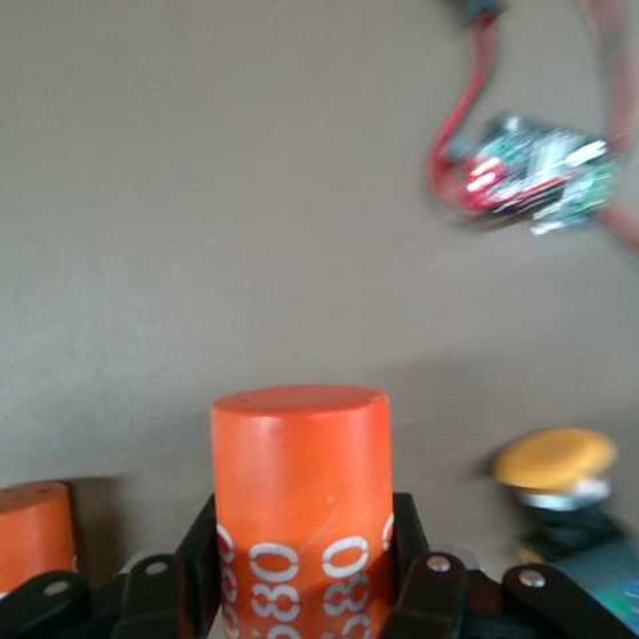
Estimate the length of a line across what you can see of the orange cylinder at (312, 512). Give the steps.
Real size ≈ 4.3 cm
Opposite edges: (217, 516), (392, 509)
Size in the image = sqrt((392 - 217)^2 + (516 - 509)^2) = 175 px
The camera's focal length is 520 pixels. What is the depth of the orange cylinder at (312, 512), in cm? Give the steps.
Depth = focal length * real size / size in the image = 520 * 4.3 / 175 = 12.8 cm
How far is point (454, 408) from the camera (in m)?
0.213
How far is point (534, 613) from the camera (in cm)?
9.7
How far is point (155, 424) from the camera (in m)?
0.221
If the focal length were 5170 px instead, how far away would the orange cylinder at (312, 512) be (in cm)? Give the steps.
Depth = focal length * real size / size in the image = 5170 * 4.3 / 175 = 127.0 cm
